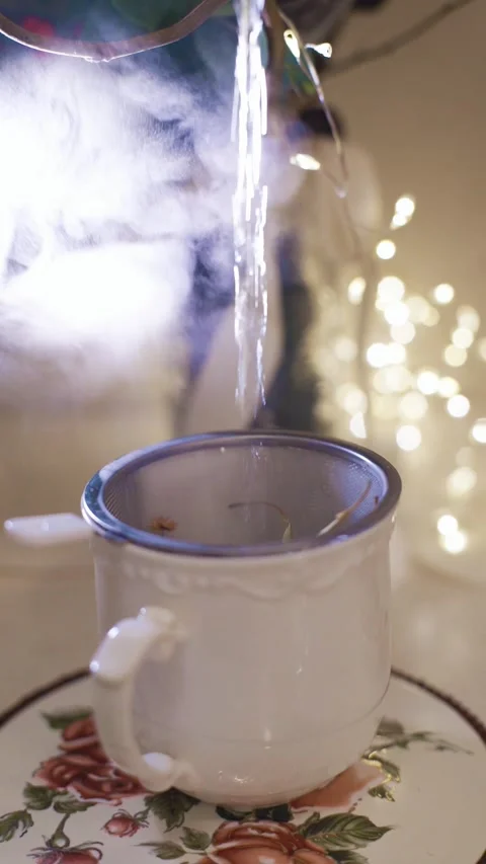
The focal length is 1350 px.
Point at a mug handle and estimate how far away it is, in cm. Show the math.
Location: (119, 694)
Endpoints: (140, 611), (148, 789)
Size in the image = √((148 - 140)² + (789 - 611)²) = 178 px
Actual size ≈ 4.1 cm
Distance from the camera = focal length · actual size / size in the image = 1350 · 4.1 / 178 = 31.1 cm
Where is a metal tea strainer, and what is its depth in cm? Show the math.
Location: (240, 495)
Endpoints: (82, 501), (398, 486)
Size in the image = √((398 - 82)² + (501 - 486)²) = 316 px
Actual size ≈ 8.9 cm
Distance from the camera = focal length · actual size / size in the image = 1350 · 8.9 / 316 = 38.0 cm
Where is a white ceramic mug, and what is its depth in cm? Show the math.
Location: (241, 615)
Endpoints: (226, 803), (259, 436)
Size in the image = √((259 - 226)² + (803 - 436)²) = 368 px
Actual size ≈ 8.9 cm
Distance from the camera = focal length · actual size / size in the image = 1350 · 8.9 / 368 = 32.6 cm
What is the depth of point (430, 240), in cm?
50.2
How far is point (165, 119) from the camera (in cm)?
48.3
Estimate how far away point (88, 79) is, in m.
0.475
